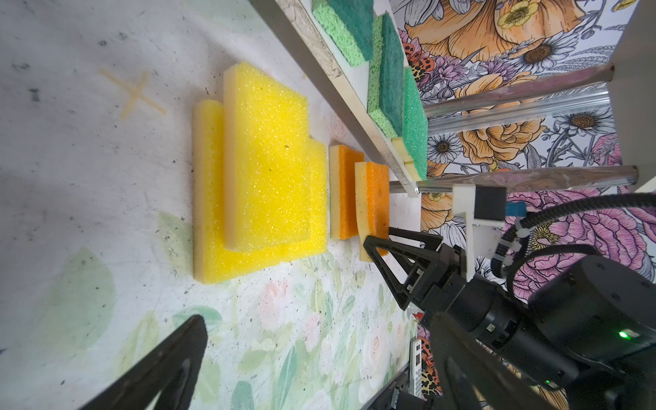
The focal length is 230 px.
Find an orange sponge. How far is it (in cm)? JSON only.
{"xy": [344, 155], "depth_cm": 30.1}
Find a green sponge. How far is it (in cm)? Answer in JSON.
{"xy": [344, 17], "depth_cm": 17.5}
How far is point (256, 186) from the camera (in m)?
0.152
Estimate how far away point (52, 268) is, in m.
0.107
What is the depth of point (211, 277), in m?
0.151
